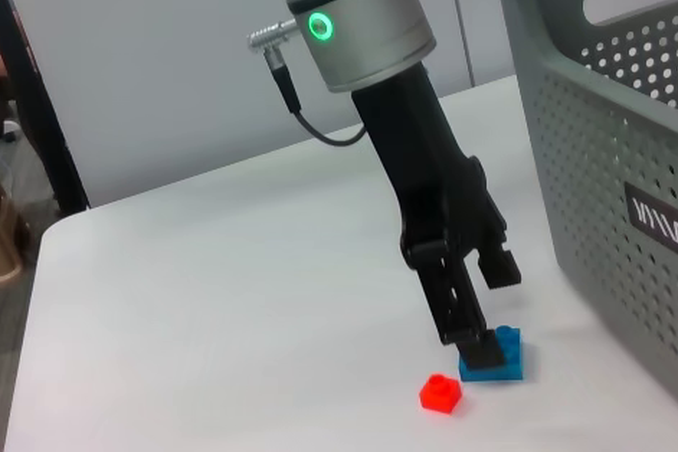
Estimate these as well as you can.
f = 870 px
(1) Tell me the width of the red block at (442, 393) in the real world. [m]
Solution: I'd say 0.018 m.
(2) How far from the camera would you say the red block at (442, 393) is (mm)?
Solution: Its depth is about 437 mm.
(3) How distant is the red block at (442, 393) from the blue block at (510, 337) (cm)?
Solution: About 5.2 cm apart.
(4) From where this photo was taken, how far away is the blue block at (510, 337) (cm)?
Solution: Around 46.1 cm.
